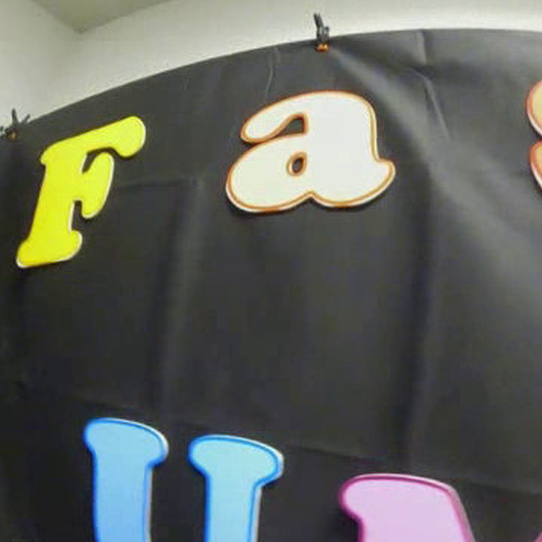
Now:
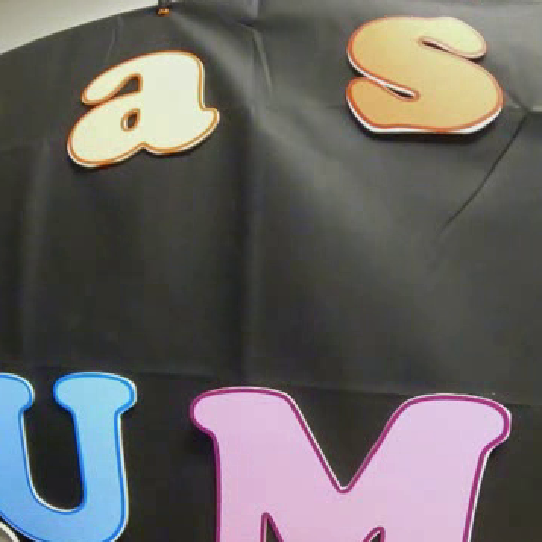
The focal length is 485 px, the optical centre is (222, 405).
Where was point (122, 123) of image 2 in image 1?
[287, 167]
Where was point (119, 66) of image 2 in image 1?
[281, 102]
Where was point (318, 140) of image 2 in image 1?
[501, 209]
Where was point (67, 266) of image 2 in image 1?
[220, 317]
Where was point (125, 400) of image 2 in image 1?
[269, 471]
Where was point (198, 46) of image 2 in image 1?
[365, 89]
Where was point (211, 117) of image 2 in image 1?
[386, 171]
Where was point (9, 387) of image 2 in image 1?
[140, 438]
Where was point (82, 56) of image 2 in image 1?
[237, 88]
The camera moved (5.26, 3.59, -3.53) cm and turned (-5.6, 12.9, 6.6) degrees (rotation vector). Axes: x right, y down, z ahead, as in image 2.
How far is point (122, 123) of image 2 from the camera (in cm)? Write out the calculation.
Same point in image 1: (287, 167)
Lens distortion: too large to triangulate
Estimated depth ≈ 50.1 cm
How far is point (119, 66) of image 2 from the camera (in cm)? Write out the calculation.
Same point in image 1: (281, 102)
Lens distortion: too large to triangulate
Estimated depth ≈ 49.1 cm
